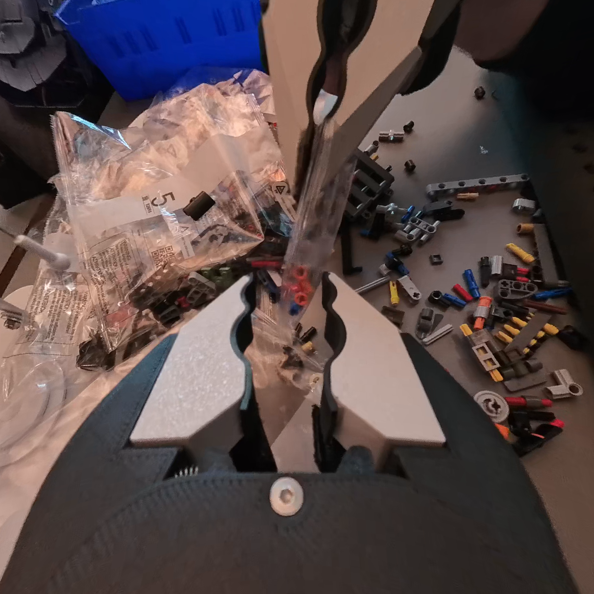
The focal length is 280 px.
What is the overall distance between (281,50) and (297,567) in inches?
5.77

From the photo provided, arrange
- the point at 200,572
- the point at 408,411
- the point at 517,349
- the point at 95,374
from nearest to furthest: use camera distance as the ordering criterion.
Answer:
the point at 200,572 → the point at 408,411 → the point at 517,349 → the point at 95,374

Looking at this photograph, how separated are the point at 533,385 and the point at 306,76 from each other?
0.693 ft

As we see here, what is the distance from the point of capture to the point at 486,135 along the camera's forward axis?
0.28m

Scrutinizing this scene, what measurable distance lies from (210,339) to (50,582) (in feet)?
0.19

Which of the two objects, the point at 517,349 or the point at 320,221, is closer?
the point at 320,221

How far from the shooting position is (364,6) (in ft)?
0.42

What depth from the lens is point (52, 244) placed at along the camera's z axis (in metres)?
0.25

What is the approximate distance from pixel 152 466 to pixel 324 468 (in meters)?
0.14

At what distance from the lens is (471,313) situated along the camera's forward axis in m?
0.20

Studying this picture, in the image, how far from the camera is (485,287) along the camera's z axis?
0.693ft

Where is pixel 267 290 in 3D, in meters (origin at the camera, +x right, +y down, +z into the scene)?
(-0.026, -0.004, 0.230)

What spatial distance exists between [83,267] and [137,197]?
0.08 meters

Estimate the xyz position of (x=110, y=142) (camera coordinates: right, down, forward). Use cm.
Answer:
(-18.2, -14.8, 26.6)

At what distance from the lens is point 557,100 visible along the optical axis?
0.797ft

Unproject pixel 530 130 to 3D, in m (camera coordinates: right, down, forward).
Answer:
(0.200, -0.142, 0.250)

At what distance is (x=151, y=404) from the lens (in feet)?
0.22

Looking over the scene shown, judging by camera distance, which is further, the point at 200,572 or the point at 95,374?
the point at 95,374

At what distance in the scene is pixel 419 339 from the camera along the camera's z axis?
201 millimetres

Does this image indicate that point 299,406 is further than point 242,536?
Yes

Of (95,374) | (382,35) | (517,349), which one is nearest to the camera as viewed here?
(382,35)

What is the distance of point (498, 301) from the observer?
20.3 centimetres
